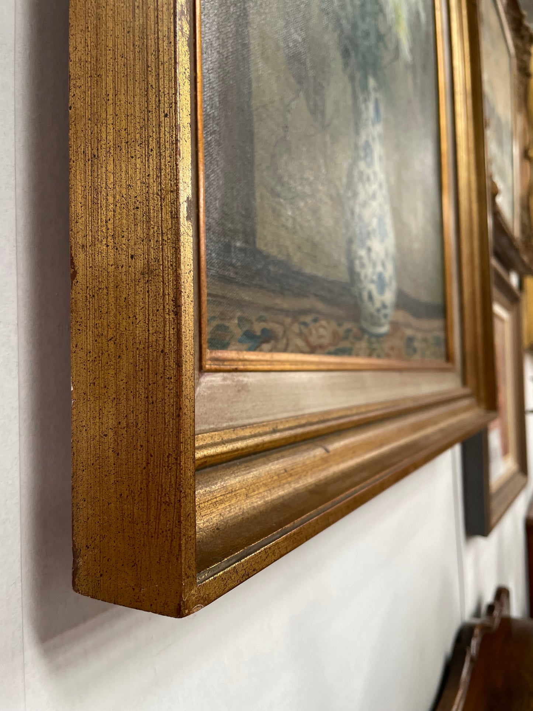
Query: Camera-to-gold picture frame near 507,431 range? In cm, please. Format: JSON
Result: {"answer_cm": 118.1}
